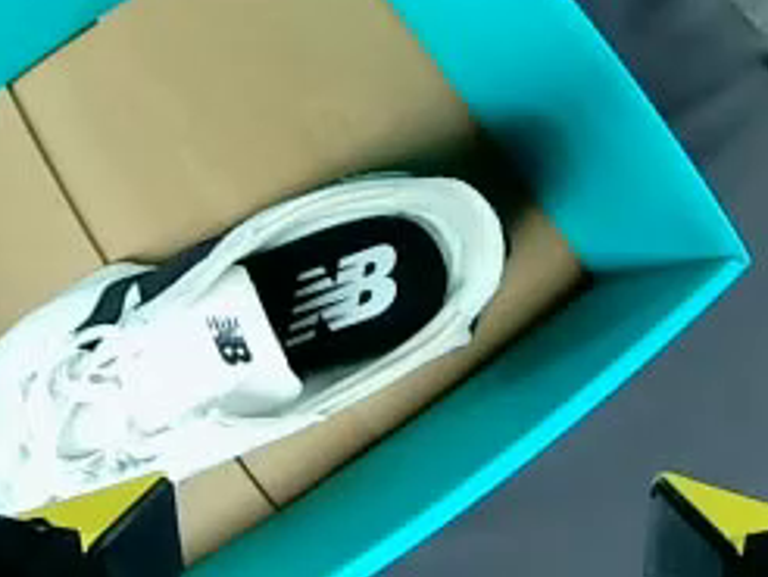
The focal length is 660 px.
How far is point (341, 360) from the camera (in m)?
0.287
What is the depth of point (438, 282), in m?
0.292
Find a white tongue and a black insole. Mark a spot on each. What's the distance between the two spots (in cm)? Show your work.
White tongue: at (213, 350), depth ≈ 23.1 cm
Black insole: at (351, 288), depth ≈ 29.1 cm
Difference in the image plane ≈ 4.9 cm
Depth difference = 29.1 − 23.1 = 6.0 cm
Straight-line distance = √(difference in the image plane² + depth difference²) = √(4.9² + 6.0²) = 7.7 cm
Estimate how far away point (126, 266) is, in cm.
29.4
